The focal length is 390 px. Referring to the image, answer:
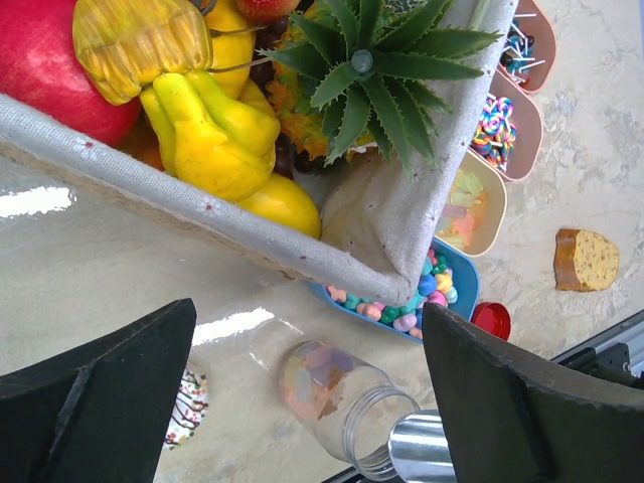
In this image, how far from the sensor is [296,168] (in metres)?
0.355

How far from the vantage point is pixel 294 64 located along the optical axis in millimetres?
184

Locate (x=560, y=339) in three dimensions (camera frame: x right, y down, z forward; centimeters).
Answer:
(33.3, 13.6, 55.7)

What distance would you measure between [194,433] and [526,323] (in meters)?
0.428

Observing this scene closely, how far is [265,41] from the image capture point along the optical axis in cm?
27.2

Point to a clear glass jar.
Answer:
(337, 397)

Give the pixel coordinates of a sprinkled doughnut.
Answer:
[182,408]

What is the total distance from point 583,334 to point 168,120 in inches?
24.95

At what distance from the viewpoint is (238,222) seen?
16.6 centimetres

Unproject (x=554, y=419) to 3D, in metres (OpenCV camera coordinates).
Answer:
(0.037, 0.029, 0.064)

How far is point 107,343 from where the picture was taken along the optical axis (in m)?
0.098

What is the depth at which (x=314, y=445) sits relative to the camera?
388mm

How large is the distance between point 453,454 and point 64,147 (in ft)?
0.536

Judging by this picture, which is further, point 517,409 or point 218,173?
point 218,173

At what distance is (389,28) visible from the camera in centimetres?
18.1

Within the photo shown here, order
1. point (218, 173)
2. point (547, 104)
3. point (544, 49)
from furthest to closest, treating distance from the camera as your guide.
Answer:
point (547, 104) → point (544, 49) → point (218, 173)

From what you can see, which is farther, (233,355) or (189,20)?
(233,355)

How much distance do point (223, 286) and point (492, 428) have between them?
286 millimetres

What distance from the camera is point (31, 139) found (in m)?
0.135
